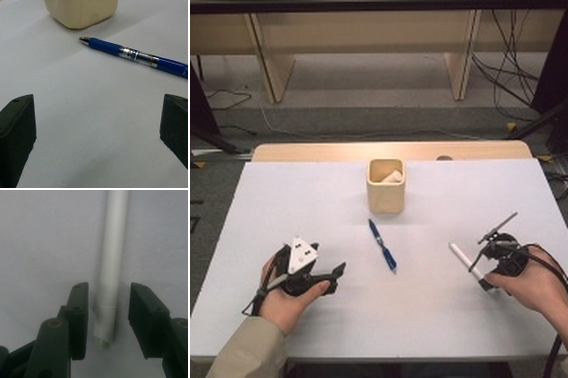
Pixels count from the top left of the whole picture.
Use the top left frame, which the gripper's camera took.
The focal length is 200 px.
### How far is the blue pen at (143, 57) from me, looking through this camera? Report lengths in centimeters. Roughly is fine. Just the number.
21

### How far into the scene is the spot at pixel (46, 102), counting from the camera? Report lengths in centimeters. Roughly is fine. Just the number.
18

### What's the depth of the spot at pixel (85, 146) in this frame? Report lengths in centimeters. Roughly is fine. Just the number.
15

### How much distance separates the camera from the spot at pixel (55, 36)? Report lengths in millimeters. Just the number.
254

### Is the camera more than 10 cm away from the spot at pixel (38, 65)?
yes

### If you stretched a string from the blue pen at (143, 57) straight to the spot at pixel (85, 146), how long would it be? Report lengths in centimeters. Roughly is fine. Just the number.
11

